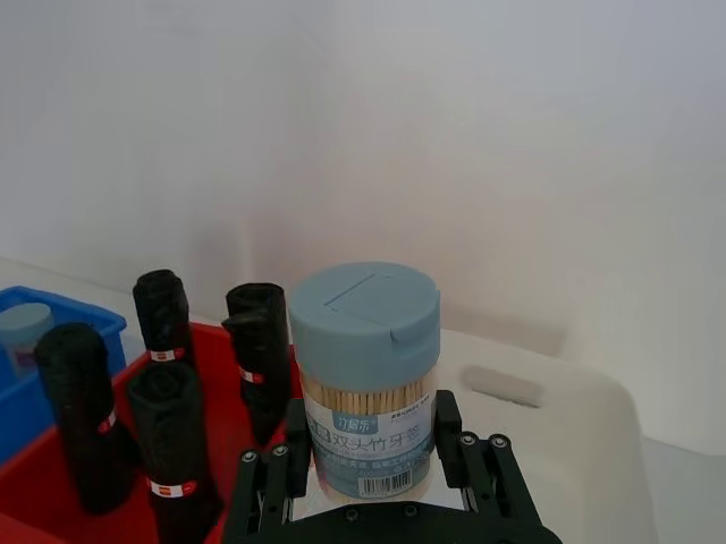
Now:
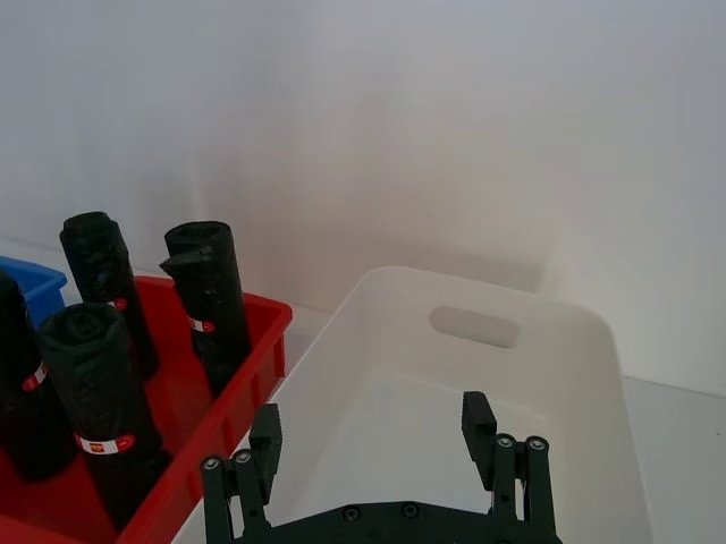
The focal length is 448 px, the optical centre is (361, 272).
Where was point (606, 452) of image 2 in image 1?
[630, 522]
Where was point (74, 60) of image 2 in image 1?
[146, 127]
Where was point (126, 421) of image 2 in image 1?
[192, 470]
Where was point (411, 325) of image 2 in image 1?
[443, 382]
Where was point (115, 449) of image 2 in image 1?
[180, 493]
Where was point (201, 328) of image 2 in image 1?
[251, 378]
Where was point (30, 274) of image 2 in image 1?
[94, 317]
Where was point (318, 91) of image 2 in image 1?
[363, 163]
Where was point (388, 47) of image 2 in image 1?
[429, 129]
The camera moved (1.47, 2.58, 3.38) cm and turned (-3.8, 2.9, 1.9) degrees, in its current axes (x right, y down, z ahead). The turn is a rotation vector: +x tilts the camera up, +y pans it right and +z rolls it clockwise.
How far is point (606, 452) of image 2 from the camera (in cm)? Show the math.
In image 1: (630, 522)
Lens distortion: small
Without the rotation = (630, 522) rotated by (3.8, -2.9, -1.9) degrees = (599, 470)
Disparity in y = 470 - 452 = 18 px
Pixels from centre = 470 - 272 = 198 px
Depth = (focal length * move down - pixels from centre * move ahead) / disparity = (448 * 2.58 - 198 * 3.38) / 18 = (1155.84 - 669.24) / 18 = 486.6 / 18 = 27.0 cm
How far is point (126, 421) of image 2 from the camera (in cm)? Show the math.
In image 1: (192, 470)
Lens distortion: small
Without the rotation = (192, 470) rotated by (3.8, -2.9, -1.9) degrees = (177, 445)
Disparity in x = 177 - 126 = 51 px
Pixels from centre = 177 - 361 = -184 px
Depth = (focal length * move right - pixels from centre * move ahead) / disparity = (448 * 1.47 - (-184) * 3.38) / 51 = (658.56 - (-621.92)) / 51 = 1280.48 / 51 = 25.1 cm
